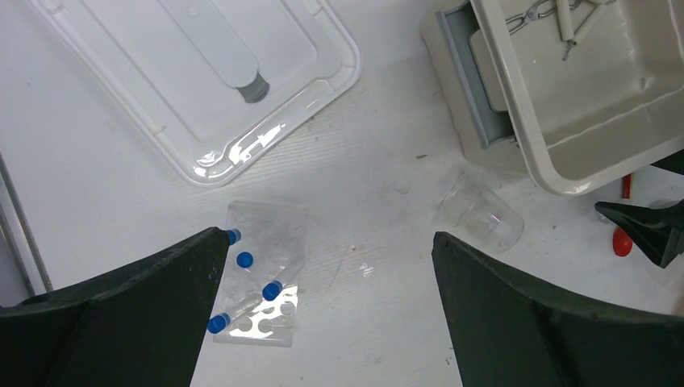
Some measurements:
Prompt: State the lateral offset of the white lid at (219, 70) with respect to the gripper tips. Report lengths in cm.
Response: 12 centimeters left

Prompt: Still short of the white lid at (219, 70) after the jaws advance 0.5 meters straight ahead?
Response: no

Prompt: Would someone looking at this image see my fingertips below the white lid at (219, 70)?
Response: yes

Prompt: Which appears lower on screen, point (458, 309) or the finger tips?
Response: point (458, 309)

